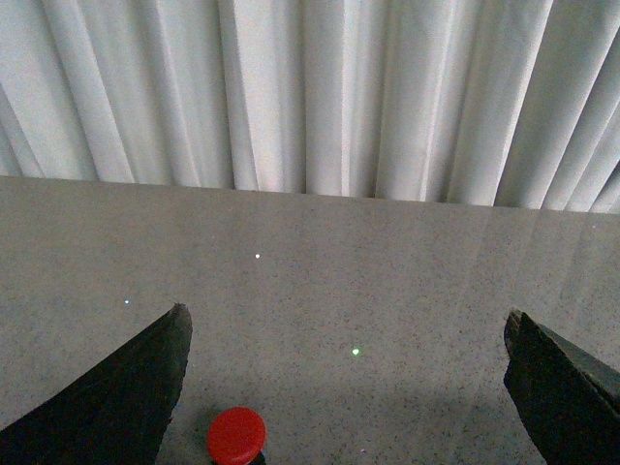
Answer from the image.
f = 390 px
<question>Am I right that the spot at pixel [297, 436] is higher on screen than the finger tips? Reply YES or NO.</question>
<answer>NO</answer>
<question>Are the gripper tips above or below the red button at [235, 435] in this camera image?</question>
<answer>above</answer>
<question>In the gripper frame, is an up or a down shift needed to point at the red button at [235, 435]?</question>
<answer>down</answer>
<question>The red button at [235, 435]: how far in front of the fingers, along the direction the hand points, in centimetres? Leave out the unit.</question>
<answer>7.5</answer>
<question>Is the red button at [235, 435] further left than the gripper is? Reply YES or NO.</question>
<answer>YES</answer>
